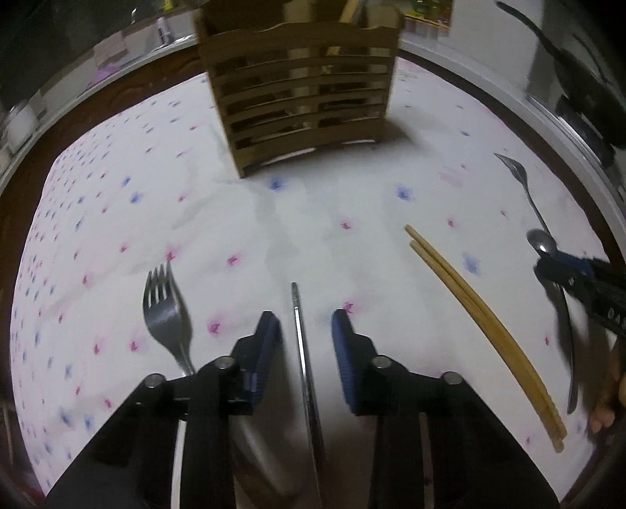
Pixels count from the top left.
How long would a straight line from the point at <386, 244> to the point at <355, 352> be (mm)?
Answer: Approx. 84 millimetres.
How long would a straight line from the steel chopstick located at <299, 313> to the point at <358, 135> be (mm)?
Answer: Approx. 164 millimetres.
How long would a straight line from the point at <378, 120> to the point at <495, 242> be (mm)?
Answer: Approx. 146 millimetres.
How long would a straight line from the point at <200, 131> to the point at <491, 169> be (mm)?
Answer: Approx. 324 millimetres.
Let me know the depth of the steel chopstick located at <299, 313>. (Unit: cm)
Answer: Approx. 13 centimetres.
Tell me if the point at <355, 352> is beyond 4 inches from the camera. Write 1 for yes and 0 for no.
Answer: 0
